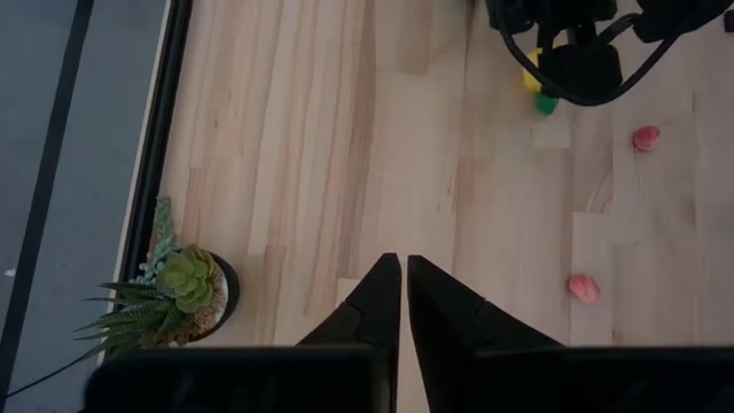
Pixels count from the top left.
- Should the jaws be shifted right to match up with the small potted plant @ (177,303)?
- No
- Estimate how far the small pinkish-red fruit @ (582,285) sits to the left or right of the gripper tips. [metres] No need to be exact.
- Right 0.23 metres
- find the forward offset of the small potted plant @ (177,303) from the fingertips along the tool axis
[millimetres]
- 232 millimetres
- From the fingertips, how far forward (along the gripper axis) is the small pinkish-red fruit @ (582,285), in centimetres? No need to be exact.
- 27 centimetres
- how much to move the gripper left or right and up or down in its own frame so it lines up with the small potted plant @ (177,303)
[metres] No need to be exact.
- Left 0.21 metres, down 0.17 metres
